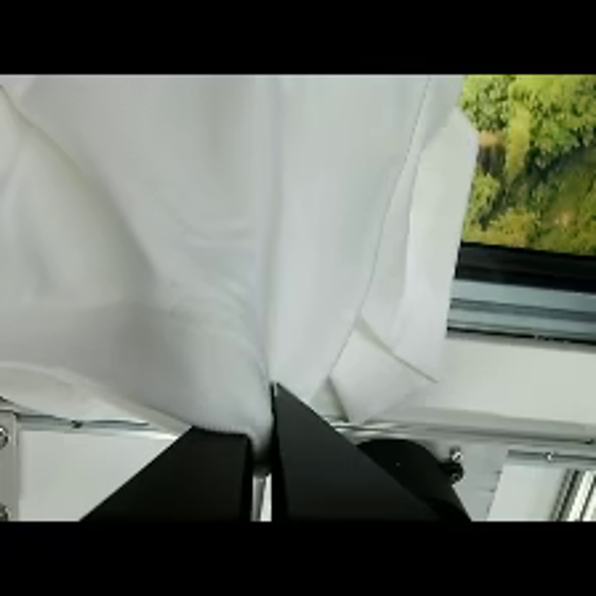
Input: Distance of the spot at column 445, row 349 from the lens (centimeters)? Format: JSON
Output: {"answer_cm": 46.3}
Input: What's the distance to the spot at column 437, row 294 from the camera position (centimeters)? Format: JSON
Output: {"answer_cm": 44.4}
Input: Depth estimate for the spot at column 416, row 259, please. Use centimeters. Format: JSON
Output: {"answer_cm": 43.3}
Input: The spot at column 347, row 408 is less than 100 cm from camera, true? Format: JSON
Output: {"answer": true}
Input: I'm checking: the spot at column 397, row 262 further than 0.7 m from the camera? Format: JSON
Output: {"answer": false}
